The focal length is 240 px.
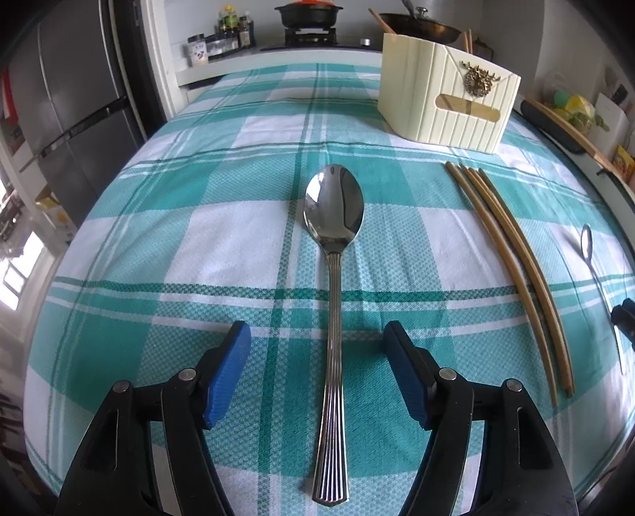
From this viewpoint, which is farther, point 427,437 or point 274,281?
point 274,281

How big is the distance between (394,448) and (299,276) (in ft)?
0.35

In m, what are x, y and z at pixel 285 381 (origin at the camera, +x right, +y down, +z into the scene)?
(-0.014, 0.057, 0.108)

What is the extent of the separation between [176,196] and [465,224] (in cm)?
25.0

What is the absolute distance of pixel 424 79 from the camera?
0.589 ft

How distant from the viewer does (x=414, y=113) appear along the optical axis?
216 millimetres

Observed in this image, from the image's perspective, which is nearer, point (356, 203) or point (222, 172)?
point (356, 203)

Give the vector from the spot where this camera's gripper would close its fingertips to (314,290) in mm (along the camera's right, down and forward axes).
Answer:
(-1, -19, 6)

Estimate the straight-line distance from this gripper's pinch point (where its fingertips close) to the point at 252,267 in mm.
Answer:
53

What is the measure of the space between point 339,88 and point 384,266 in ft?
1.30

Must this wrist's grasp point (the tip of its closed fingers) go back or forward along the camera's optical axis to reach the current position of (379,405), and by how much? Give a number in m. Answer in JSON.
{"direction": "back", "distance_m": 0.032}

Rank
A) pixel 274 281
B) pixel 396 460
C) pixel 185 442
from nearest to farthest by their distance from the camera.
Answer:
pixel 185 442
pixel 396 460
pixel 274 281

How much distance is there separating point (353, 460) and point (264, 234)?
0.470ft

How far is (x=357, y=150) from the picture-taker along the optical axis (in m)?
0.23

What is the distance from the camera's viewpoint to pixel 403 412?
9.6cm

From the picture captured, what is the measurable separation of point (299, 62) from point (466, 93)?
52.7 cm

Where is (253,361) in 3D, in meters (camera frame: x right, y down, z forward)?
(-0.031, 0.050, 0.114)

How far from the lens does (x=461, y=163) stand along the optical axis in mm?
221

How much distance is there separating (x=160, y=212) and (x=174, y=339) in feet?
0.40

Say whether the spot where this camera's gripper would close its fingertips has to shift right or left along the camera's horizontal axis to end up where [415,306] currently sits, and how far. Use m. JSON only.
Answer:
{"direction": "right", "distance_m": 0.057}

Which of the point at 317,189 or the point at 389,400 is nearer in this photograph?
the point at 389,400

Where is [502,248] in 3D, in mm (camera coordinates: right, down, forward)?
(142, -11, 146)

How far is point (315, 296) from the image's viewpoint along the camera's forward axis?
134mm

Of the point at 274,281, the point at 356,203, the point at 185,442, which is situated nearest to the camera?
the point at 185,442

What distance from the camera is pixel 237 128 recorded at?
268mm

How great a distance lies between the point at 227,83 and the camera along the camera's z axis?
18.14 inches

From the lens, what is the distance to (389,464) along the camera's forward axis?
8.0cm
